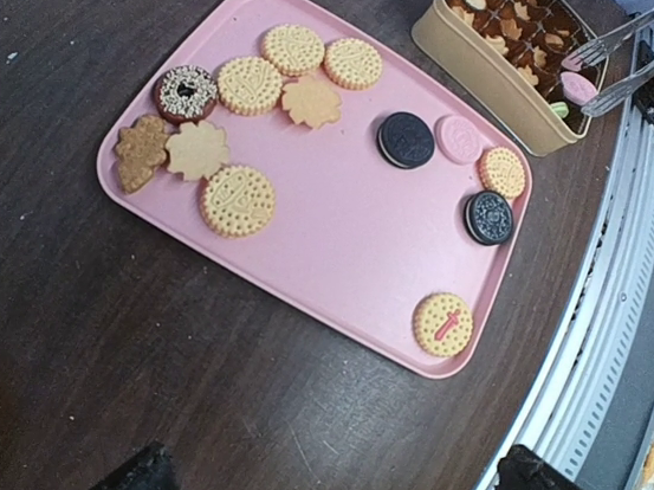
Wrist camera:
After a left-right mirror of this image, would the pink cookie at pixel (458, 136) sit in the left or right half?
left
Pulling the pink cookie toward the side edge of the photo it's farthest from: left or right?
left
